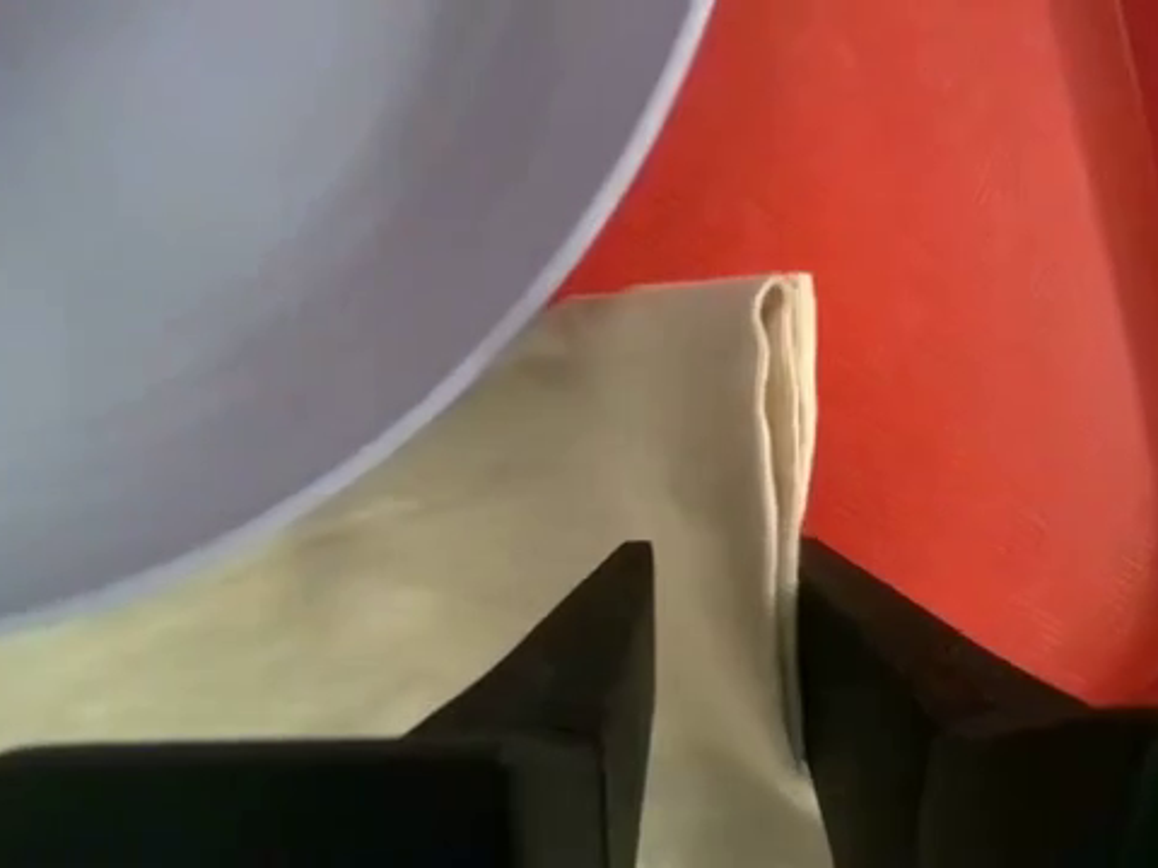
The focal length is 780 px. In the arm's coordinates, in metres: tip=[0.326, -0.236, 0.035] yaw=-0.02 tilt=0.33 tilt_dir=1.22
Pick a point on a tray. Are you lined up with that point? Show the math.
Tray: at (987, 362)
Going straight down, the gripper lands at: (702, 564)
Error right in the image ~ 0.060 m
Error up in the image ~ 0.031 m
Image right, in the arm's axes = (cos(yaw), sin(yaw)) = (cos(-0.02), sin(-0.02)) = (1.000, -0.020)
Image up, in the arm's axes = (-sin(yaw), cos(yaw)) = (0.020, 1.000)
Move = error right * image right + error up * image up = 0.060 * (1.000, -0.020) + 0.031 * (0.020, 1.000) = (0.061, 0.030) m
New position = tip + move = (0.326, -0.236) + (0.061, 0.030) = (0.387, -0.206) m
Distance to move = sqrt(0.061**2 + 0.030**2) = 0.068 m
Lined up (within 0.02 m)? 0.068 >= 0.02, so no
